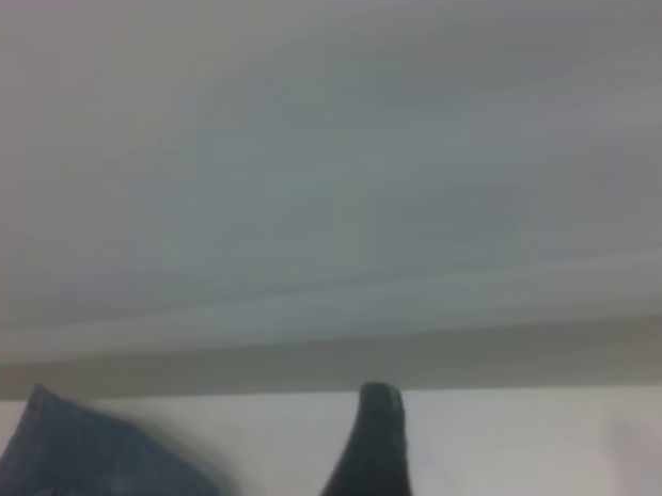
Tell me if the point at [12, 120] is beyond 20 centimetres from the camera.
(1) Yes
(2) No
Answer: (1)
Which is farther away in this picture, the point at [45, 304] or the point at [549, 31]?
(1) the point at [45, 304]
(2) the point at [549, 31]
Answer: (1)
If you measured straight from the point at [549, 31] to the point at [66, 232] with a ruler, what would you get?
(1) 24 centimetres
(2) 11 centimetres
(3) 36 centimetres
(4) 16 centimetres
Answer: (3)
